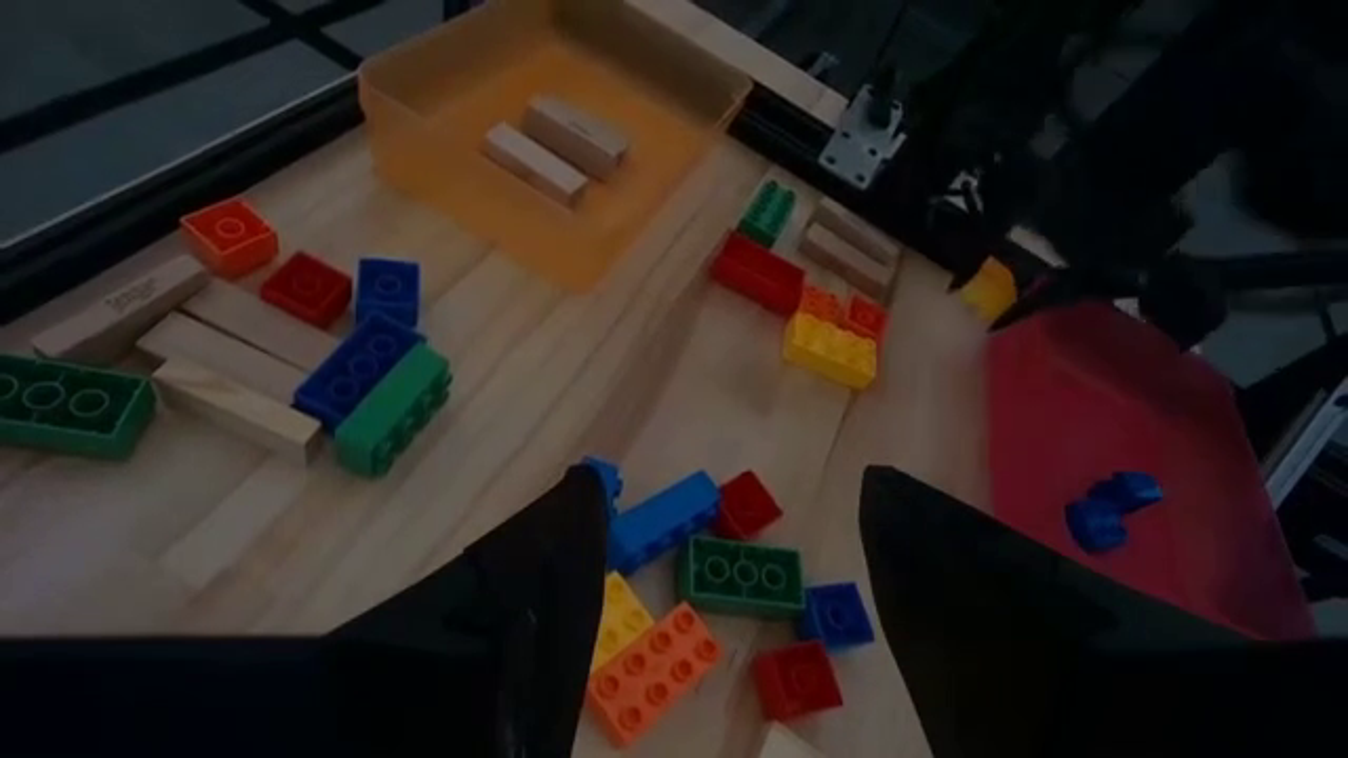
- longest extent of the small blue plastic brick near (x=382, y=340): 0.065 meters.
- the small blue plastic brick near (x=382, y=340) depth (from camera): 0.350 meters.
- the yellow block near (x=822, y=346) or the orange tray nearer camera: The yellow block.
